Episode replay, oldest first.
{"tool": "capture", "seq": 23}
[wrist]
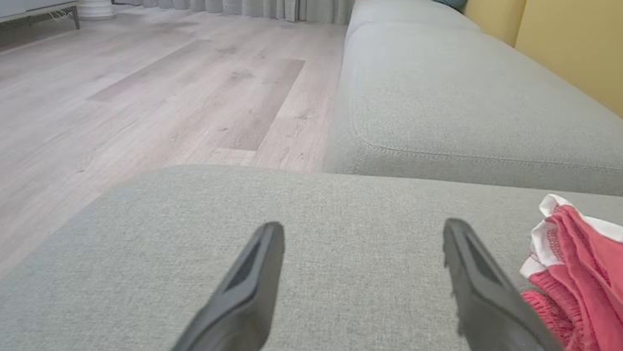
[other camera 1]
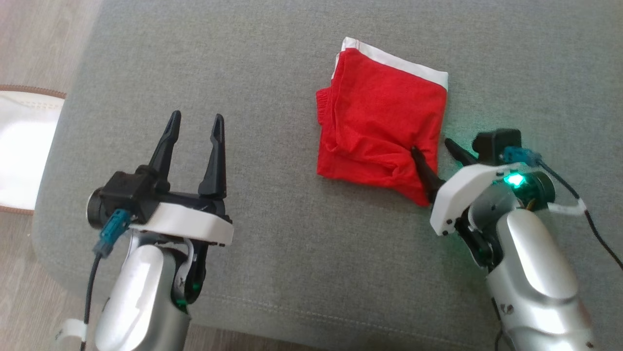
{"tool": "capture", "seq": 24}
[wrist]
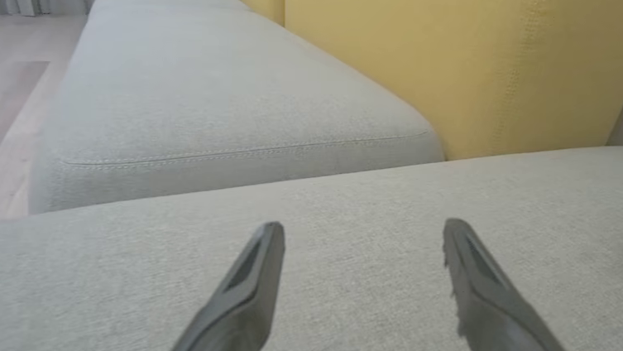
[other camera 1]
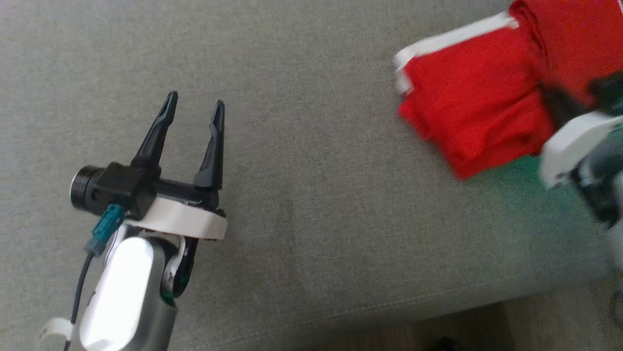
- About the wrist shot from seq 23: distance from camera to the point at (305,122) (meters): 1.5
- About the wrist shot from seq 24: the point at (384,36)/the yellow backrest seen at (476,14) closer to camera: yellow backrest seen at (476,14)
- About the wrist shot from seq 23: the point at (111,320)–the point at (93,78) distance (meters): 1.9
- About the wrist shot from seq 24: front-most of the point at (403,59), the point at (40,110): point at (403,59)
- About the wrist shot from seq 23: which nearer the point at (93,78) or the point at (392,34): point at (392,34)
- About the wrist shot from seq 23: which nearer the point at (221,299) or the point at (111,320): point at (221,299)
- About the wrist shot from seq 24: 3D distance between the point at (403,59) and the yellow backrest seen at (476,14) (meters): 0.2
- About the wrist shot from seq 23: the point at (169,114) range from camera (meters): 1.6
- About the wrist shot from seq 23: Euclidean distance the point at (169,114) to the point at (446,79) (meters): 1.1
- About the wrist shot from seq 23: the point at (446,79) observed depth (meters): 0.8
